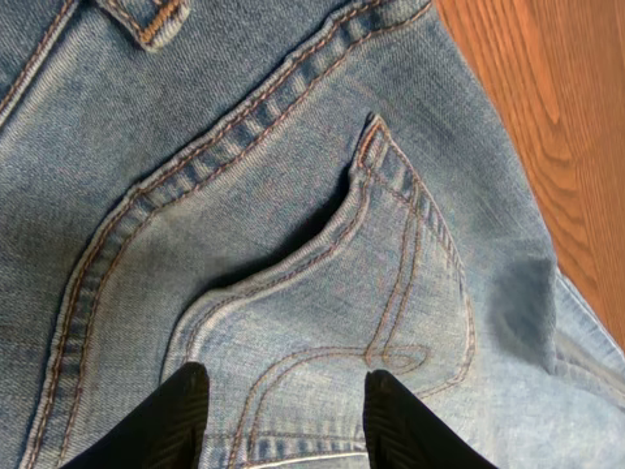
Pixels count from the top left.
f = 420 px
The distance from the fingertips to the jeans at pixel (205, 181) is 9.9cm.
